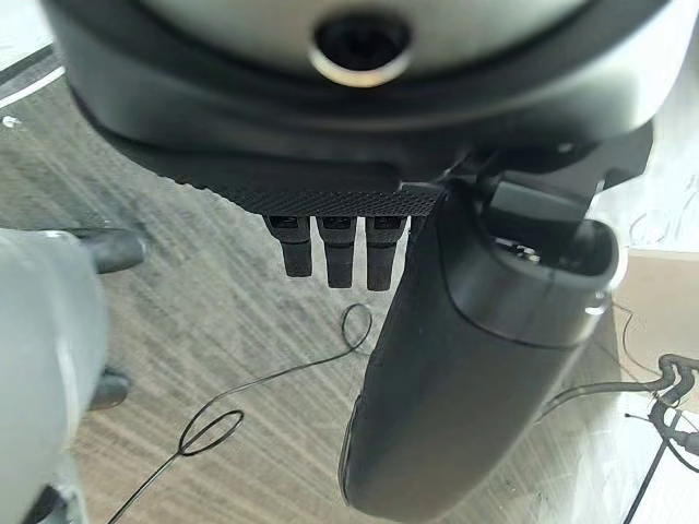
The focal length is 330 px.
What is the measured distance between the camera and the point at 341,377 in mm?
760

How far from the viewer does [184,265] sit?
0.558m

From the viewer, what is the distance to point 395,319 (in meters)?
0.077

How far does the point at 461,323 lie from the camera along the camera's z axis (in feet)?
0.211

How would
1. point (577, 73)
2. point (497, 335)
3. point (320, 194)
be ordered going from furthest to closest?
point (320, 194)
point (497, 335)
point (577, 73)

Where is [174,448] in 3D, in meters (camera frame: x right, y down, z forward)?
(-0.341, 0.309, 0.598)

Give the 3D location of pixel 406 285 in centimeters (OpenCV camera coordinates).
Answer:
(0.9, 0.2, 7.4)

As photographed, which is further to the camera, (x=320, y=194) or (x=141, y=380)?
(x=141, y=380)

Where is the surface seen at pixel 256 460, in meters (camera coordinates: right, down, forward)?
(-0.223, 0.379, 0.685)

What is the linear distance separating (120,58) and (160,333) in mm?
614

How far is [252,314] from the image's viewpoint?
2.069 ft

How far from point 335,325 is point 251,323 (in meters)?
0.180

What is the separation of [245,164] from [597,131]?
0.187ft

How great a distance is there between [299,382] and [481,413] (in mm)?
683

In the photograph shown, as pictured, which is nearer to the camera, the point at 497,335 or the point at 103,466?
the point at 497,335

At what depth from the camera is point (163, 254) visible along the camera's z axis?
54.0 centimetres

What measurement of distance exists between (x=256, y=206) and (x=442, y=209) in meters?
0.057

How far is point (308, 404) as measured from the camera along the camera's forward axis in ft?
2.388

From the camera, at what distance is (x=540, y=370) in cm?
6.6

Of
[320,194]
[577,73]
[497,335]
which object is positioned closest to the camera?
[577,73]

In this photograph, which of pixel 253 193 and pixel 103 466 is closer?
pixel 253 193

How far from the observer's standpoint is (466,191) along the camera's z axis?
0.062 meters
